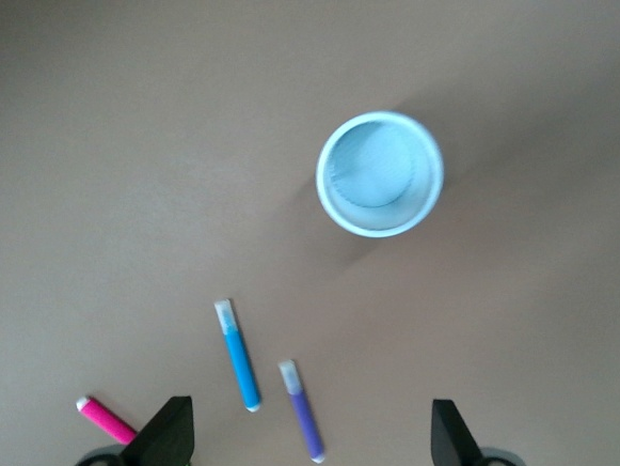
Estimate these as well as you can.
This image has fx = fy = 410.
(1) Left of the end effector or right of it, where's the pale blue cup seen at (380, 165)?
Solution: right
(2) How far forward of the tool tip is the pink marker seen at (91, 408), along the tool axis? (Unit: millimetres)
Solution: 294
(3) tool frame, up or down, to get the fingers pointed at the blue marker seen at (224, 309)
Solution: down
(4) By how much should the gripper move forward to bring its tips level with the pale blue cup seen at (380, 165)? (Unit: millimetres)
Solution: 238
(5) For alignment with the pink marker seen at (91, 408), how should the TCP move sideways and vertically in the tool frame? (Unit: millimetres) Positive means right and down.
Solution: -277, 148
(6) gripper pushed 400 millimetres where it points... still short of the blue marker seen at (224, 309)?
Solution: no
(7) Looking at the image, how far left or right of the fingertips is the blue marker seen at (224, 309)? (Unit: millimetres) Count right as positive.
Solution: -113
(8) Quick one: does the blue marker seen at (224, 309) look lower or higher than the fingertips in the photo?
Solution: higher
